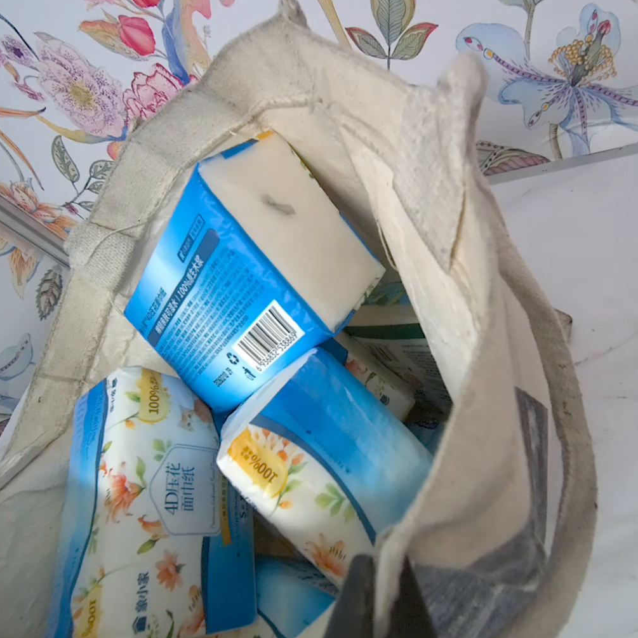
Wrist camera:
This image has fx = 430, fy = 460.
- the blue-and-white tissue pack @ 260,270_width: 85 millimeters
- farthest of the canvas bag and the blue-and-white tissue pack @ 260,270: The blue-and-white tissue pack
